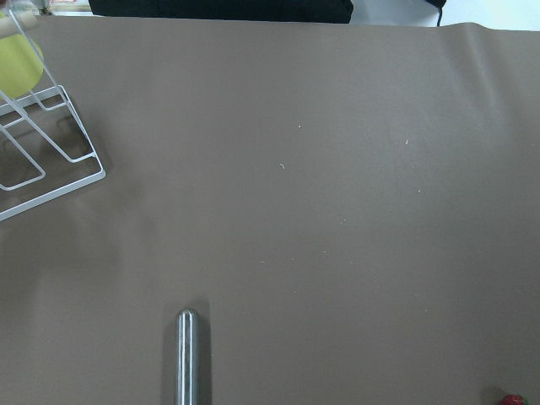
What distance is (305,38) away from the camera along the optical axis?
0.569m

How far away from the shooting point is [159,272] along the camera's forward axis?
0.425m

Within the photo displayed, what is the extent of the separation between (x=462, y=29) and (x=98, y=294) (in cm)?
64.7

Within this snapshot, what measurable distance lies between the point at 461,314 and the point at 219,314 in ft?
0.915

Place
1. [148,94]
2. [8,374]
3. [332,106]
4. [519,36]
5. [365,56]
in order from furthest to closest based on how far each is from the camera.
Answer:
[519,36] → [365,56] → [332,106] → [148,94] → [8,374]

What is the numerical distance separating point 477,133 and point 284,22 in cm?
31.8

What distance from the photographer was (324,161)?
19.76 inches

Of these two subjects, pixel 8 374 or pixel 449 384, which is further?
pixel 449 384

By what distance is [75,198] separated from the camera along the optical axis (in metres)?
0.441

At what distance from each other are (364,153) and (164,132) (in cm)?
25.7

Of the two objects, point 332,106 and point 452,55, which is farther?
point 452,55

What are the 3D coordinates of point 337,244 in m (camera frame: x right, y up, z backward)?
(0.079, -0.047, -0.465)

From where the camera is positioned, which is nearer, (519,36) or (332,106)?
(332,106)

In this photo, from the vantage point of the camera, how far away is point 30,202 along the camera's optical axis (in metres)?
0.422

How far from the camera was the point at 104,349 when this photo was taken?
0.391 m

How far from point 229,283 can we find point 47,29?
1.354 ft

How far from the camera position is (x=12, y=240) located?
416mm

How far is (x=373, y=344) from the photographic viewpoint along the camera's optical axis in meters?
0.429

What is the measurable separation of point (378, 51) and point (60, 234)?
19.30 inches

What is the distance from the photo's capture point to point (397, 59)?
580 mm

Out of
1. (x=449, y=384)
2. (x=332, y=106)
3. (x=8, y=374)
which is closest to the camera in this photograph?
(x=8, y=374)

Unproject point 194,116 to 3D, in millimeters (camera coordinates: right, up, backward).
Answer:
(-97, 112, -499)

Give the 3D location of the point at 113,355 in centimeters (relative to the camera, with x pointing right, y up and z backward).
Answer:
(-15.6, -15.0, -39.0)
